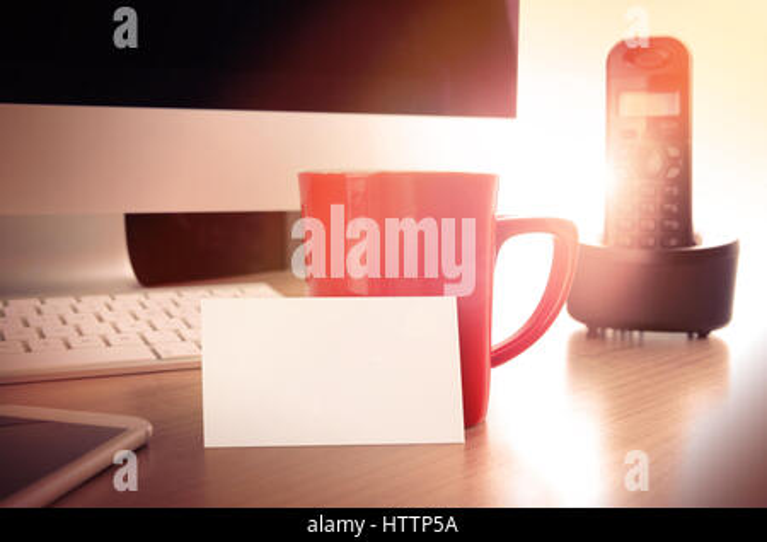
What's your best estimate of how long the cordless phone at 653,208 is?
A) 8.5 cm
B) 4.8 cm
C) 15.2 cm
C)
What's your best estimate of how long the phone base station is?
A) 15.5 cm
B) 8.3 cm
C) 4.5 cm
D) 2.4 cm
B)
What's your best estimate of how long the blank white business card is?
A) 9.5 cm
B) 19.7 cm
A)
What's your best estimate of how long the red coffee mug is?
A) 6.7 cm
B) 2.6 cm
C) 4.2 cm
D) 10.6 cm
D)
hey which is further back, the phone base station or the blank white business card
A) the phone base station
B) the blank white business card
A)
